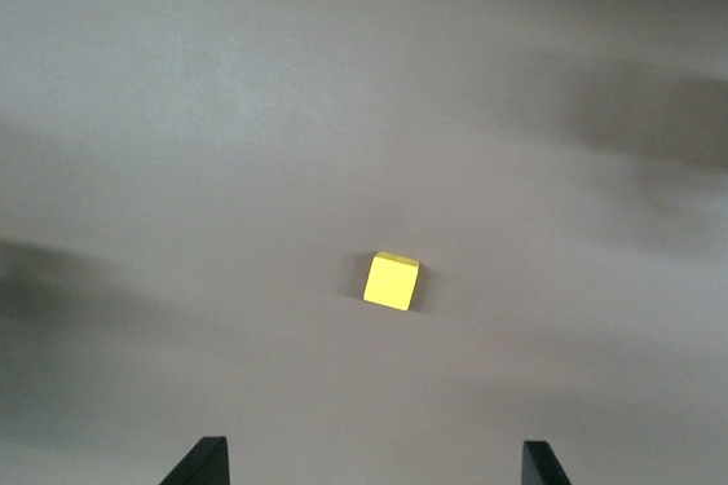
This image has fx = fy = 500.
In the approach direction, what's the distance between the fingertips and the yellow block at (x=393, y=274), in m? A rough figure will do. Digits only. 0.38
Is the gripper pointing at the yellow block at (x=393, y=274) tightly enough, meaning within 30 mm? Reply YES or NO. YES
